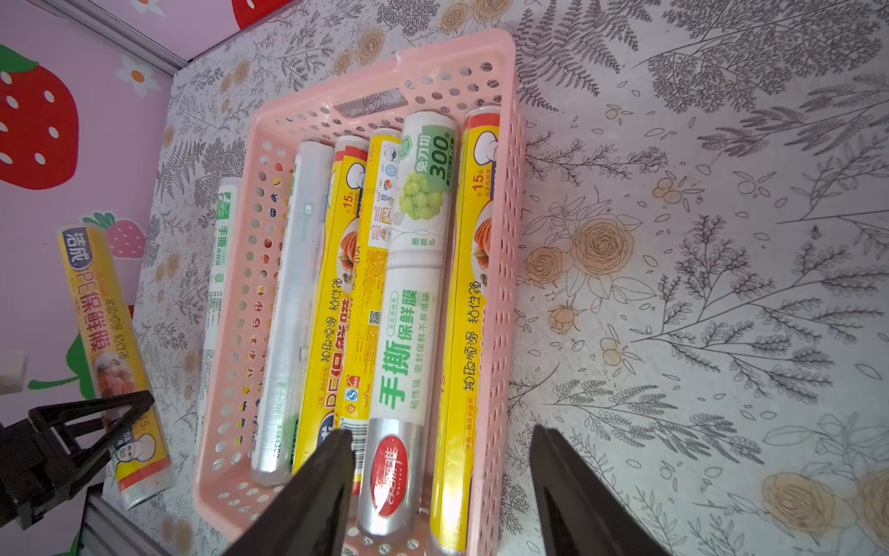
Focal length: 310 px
- lateral offset of the pink basket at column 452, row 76 from the gripper fingers (centimetres)?
= right: 0.7
- What forward distance along the tool axis separates the fingertips from the pink basket (centimetres)? Just the number.
= 19.1
- Looking at the wrist feed, should the fingers be moved up or down to point at the pink basket?
= up
